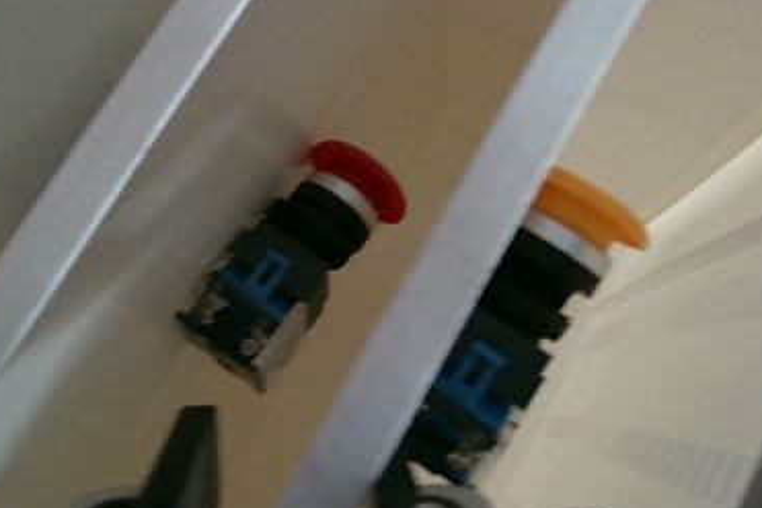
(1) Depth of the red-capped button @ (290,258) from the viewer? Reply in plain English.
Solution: In camera coordinates, the red-capped button @ (290,258) has a depth of 10.1 inches.
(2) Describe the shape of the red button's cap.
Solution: The cap is a round, mushroom-like disc.
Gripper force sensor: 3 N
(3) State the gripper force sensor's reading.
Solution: 3 N
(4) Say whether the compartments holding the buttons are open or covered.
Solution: The compartments are open.
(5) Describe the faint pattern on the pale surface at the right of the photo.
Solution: Bands of fine parallel lines
